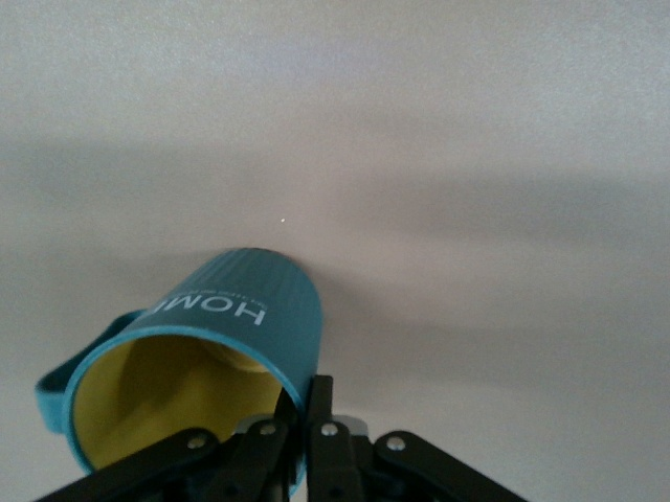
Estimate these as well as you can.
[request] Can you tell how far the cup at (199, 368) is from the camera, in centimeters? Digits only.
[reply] 21.5
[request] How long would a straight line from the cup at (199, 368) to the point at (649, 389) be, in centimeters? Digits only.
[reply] 25.1
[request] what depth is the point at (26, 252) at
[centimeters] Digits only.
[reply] 22.0
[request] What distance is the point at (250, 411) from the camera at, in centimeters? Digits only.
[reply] 20.5
